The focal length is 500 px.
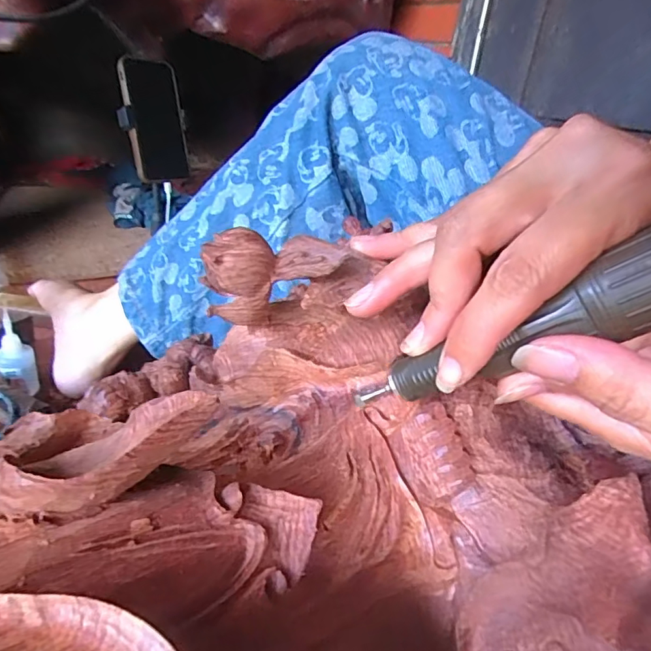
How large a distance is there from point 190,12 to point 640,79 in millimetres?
619

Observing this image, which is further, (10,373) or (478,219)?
(10,373)

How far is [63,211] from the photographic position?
3.429 ft

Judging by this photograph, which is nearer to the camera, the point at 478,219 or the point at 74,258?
the point at 478,219

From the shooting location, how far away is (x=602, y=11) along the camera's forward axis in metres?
0.67

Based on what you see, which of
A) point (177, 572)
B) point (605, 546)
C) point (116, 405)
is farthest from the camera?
point (116, 405)

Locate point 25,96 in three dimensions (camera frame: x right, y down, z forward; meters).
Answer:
(-0.680, -0.519, 1.094)

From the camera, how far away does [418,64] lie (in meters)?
0.39

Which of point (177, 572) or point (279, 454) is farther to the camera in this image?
point (279, 454)

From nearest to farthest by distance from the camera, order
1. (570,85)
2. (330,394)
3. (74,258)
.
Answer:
(330,394) < (570,85) < (74,258)

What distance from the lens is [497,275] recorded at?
6.04 inches

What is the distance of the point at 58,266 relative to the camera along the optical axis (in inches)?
30.61

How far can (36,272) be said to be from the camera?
29.38 inches

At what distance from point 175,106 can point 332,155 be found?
0.37 m

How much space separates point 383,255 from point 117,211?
37.22 inches

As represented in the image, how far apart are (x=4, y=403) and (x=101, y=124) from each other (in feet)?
3.64

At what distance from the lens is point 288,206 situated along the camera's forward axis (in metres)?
0.42

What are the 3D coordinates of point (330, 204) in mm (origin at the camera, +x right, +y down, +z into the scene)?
(4, -102, 415)

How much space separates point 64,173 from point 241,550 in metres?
1.28

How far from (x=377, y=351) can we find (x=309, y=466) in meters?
0.06

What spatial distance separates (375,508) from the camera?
171 millimetres

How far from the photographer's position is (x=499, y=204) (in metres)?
0.16

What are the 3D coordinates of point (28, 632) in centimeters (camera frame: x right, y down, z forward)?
(-5.3, 5.4, 8.8)
